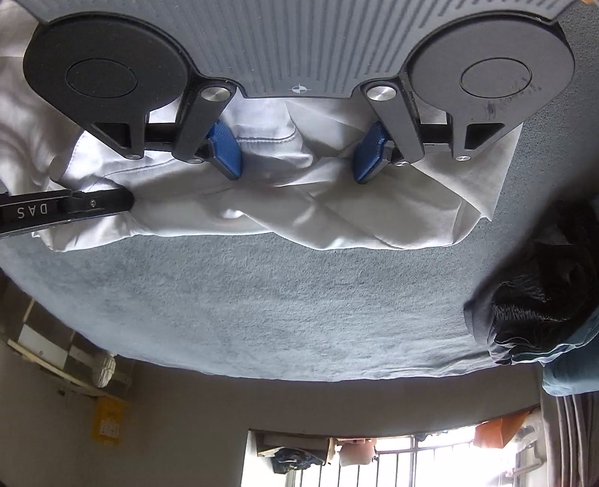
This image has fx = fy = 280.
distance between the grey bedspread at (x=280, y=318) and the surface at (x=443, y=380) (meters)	1.089
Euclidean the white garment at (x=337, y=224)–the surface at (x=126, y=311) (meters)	0.433
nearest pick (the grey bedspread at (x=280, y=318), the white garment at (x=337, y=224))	white garment
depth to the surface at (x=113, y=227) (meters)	0.189
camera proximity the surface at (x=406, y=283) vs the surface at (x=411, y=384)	surface at (x=406, y=283)
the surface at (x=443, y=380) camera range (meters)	1.024
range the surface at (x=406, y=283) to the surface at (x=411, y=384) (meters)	1.067
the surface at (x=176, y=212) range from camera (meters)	0.172
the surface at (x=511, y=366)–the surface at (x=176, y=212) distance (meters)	1.479
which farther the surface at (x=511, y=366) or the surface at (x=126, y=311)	surface at (x=511, y=366)
